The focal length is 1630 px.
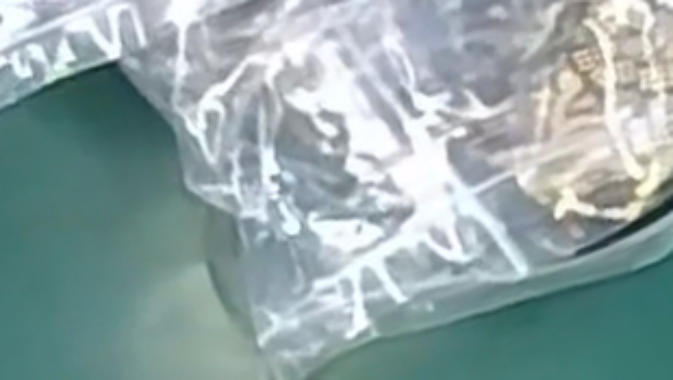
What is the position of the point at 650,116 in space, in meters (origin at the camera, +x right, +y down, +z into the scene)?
(0.083, -0.019, 0.425)

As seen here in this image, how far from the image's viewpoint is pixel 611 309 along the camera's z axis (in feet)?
1.280

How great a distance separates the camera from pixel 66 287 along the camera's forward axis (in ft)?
1.426

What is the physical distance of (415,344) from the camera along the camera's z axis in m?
0.386

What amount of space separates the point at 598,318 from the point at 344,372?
62 millimetres

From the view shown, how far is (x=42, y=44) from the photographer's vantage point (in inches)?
17.09

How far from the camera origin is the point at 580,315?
39.0cm

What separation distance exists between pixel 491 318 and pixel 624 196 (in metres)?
0.053

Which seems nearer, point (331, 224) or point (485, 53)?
point (331, 224)

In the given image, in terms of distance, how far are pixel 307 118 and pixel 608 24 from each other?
0.088 m

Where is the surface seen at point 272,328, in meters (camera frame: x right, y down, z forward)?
(-0.015, 0.033, 0.390)

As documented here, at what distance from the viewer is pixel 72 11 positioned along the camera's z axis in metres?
0.435

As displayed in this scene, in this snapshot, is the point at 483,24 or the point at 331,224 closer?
the point at 331,224

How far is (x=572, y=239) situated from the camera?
1.347 ft

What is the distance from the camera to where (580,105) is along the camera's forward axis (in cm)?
43.0

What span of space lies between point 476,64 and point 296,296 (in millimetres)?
89

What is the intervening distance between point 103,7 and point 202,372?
0.337 feet

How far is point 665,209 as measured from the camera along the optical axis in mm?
411

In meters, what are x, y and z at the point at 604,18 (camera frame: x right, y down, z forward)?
(0.074, -0.048, 0.446)
